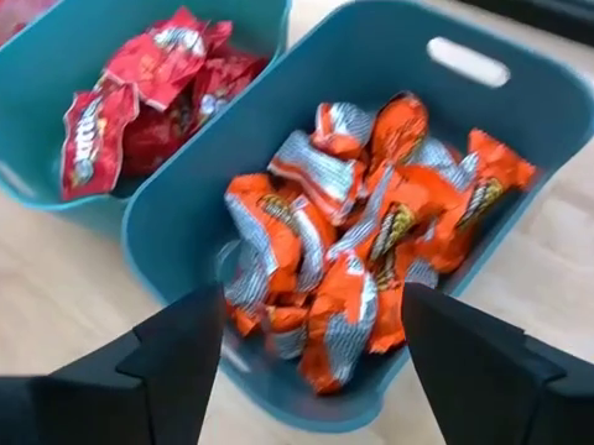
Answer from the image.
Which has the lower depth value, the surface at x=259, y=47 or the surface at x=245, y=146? the surface at x=245, y=146
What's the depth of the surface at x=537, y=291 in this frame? around 229 mm
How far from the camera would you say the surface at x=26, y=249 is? around 279 mm
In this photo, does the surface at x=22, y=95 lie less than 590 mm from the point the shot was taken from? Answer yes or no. yes
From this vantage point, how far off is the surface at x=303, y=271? around 208 mm
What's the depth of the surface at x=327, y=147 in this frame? around 221 mm
